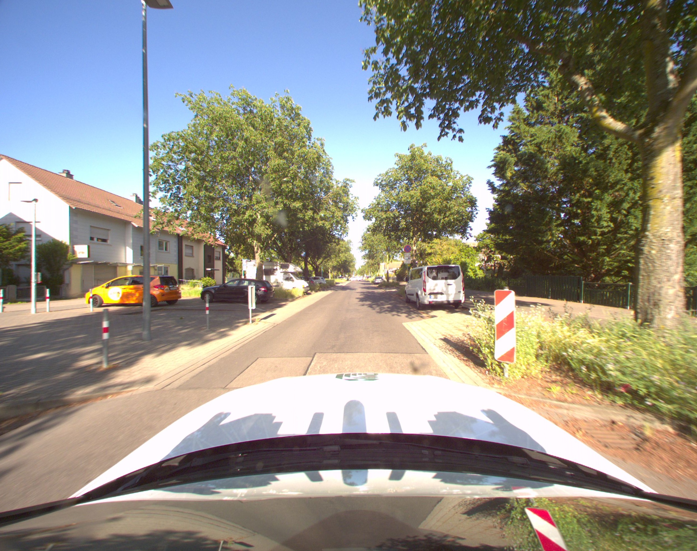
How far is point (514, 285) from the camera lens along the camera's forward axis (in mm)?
16604

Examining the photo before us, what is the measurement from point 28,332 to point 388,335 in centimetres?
997

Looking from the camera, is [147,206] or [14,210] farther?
[14,210]

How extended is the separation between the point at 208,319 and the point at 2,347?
14.3 feet

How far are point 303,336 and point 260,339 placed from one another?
1.06 meters

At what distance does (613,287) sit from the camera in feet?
32.9

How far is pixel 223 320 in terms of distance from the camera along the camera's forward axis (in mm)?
9158

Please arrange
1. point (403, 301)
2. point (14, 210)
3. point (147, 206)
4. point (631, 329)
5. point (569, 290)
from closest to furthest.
point (631, 329), point (147, 206), point (569, 290), point (403, 301), point (14, 210)

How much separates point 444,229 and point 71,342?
21.8m

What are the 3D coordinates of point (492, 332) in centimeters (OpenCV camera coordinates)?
(210, 87, 394)

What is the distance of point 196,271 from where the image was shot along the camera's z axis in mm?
34968

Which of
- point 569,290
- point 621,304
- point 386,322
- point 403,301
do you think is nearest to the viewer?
point 386,322

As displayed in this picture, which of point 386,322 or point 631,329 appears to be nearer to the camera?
point 631,329

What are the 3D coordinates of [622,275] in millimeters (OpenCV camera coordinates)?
(10372, 56, 10042)

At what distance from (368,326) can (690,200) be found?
10.8 meters

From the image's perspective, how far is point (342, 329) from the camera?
746 centimetres

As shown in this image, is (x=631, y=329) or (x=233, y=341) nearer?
(x=631, y=329)

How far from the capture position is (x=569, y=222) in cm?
1172

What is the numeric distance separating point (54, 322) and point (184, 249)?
26.6 meters

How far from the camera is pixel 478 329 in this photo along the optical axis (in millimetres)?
4126

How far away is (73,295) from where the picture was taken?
18954mm

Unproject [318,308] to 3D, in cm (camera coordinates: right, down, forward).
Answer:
(-168, 164, 1265)

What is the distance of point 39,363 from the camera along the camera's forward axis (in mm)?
4755
